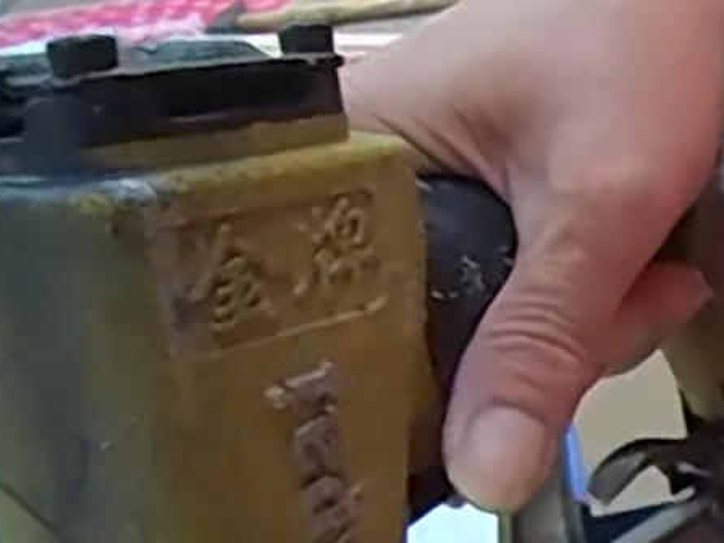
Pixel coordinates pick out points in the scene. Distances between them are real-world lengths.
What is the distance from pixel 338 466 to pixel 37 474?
0.040 meters

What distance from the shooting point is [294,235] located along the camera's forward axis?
0.175 metres

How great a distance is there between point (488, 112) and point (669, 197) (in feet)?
0.120

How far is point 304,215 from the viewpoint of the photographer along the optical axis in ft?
0.577

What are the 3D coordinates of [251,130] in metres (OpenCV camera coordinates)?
(-0.015, -0.020, 0.175)

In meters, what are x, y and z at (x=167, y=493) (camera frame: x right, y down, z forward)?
(-0.024, 0.028, 0.167)

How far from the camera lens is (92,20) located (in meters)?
1.326

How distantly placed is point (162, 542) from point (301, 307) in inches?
1.40

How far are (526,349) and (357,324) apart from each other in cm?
4.1

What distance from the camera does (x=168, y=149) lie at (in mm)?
167

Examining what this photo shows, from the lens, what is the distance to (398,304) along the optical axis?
188 mm

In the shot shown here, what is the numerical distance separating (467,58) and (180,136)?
0.074 meters

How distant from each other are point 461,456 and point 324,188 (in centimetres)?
5.8

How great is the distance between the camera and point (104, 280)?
161 millimetres

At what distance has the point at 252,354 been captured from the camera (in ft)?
0.562

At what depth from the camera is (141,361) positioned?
0.531 ft

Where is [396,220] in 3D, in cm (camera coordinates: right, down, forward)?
(0.6, -0.8, 18.6)

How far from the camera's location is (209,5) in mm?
1267
